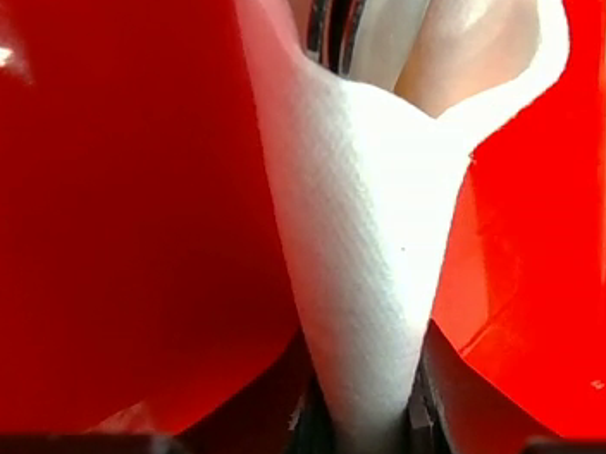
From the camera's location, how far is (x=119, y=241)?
11.3 centimetres

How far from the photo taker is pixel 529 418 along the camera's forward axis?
0.08m

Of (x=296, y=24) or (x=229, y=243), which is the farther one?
(x=229, y=243)

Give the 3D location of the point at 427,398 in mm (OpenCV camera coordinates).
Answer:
(17, 24, 92)

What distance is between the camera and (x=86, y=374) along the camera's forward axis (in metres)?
0.12

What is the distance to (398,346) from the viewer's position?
90mm

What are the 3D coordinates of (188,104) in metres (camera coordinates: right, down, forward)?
(-0.018, -0.020, 0.112)

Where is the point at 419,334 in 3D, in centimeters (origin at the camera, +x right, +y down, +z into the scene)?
(1.6, 1.5, 9.2)

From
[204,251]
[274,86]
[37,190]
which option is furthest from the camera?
[204,251]

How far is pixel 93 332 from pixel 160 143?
0.03 m

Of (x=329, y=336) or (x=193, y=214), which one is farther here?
(x=193, y=214)

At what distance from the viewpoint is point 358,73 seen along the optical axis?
0.278 feet

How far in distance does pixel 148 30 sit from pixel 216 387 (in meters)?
0.07

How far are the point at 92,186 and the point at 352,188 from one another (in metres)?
0.05

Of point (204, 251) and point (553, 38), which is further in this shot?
point (204, 251)

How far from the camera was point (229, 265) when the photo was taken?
128 millimetres

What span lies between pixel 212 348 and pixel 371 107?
7.3cm

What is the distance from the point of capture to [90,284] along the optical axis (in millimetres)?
113

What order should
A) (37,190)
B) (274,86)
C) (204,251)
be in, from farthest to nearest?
(204,251) > (37,190) > (274,86)

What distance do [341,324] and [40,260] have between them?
0.05 m

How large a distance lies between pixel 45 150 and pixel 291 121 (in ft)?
0.14

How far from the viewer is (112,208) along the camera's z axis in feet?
0.36

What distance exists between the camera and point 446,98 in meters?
0.09
